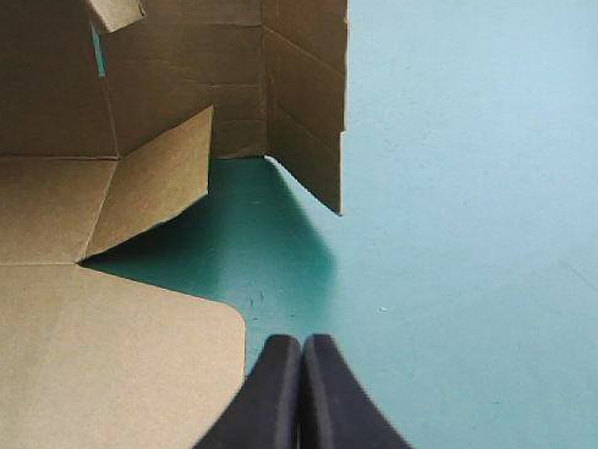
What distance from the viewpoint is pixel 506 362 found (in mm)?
313

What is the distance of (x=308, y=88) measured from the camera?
34.4 cm

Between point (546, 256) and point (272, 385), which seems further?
point (546, 256)

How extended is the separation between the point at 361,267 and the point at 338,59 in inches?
4.73

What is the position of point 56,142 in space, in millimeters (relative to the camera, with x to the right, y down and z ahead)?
(-161, -54, 401)

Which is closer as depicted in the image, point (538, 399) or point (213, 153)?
point (538, 399)

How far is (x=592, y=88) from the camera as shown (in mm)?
506

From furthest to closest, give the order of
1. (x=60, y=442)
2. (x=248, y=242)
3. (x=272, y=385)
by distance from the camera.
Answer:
(x=248, y=242), (x=60, y=442), (x=272, y=385)

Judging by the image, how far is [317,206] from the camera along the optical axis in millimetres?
394

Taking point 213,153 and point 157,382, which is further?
point 213,153

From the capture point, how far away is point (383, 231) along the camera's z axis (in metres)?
0.38

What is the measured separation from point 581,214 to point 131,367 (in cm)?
29.2

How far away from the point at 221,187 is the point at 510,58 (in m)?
0.30

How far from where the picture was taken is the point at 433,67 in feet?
1.72

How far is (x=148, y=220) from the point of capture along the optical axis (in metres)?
0.33

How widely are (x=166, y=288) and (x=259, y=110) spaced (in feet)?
0.45

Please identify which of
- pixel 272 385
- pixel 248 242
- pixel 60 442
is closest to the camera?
pixel 272 385

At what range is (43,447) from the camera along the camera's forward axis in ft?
0.88

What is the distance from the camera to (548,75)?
20.47 inches

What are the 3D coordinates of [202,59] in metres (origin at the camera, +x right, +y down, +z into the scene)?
(-0.059, -0.102, 0.371)

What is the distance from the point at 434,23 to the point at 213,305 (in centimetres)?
39.1

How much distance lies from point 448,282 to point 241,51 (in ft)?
0.61

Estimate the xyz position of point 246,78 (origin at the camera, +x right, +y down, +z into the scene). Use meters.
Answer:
(-0.033, -0.093, 0.383)
